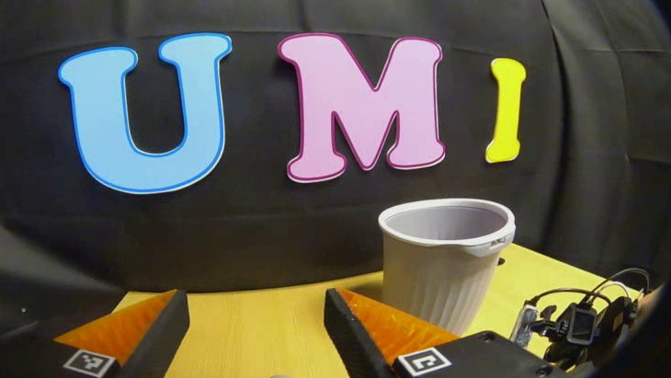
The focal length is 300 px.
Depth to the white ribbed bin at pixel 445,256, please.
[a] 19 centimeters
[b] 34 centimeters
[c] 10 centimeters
[b]
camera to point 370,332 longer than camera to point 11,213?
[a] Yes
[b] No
[b]
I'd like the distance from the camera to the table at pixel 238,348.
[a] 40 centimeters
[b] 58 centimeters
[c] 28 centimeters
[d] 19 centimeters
[a]
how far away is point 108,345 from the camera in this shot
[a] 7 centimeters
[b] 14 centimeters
[a]
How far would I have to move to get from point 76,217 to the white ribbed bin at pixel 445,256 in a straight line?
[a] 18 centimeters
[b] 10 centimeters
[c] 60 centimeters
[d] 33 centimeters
[c]
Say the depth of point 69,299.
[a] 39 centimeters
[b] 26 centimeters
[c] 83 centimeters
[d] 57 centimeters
[a]
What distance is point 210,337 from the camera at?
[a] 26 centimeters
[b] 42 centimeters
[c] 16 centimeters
[b]
